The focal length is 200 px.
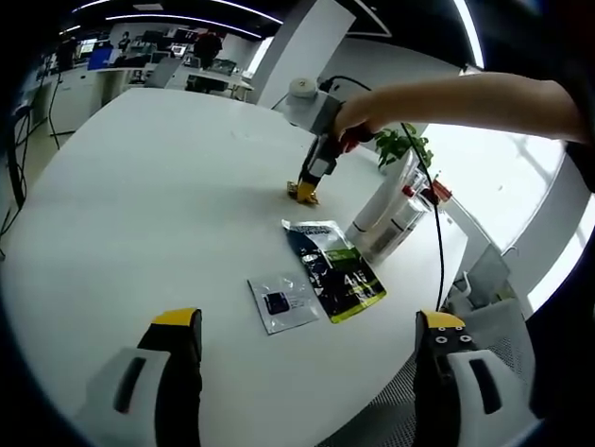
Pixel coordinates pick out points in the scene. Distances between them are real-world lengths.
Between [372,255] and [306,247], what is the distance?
12.2cm

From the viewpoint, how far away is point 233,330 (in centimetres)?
15.3

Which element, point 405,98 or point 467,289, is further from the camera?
point 467,289

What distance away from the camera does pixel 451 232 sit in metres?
0.99

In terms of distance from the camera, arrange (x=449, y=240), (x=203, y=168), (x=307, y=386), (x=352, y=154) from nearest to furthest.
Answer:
(x=307, y=386) → (x=203, y=168) → (x=449, y=240) → (x=352, y=154)

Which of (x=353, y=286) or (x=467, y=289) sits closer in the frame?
(x=353, y=286)

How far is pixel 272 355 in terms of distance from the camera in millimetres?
149

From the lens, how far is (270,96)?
2.42 meters

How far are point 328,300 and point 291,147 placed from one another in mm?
494

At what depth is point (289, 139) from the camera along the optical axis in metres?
0.66

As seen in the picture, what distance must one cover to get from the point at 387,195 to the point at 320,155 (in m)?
0.12

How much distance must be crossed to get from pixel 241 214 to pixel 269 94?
2.79 m

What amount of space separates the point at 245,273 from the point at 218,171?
0.20 m

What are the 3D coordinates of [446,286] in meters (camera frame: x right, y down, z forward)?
(0.388, 0.166, 0.397)

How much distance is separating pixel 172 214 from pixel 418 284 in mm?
445

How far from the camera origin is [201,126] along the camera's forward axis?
1.463 feet

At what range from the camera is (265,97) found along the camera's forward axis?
2.40 m

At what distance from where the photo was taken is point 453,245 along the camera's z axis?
76.5cm

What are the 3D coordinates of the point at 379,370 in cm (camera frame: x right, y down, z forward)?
(9.3, 17.1, 17.0)

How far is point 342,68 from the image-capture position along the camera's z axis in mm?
2750

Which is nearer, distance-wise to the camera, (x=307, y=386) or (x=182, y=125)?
(x=307, y=386)

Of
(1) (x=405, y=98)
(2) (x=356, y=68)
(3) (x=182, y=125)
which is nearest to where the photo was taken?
(1) (x=405, y=98)

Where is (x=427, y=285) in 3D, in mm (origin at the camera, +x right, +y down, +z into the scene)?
(284, 137, 356)
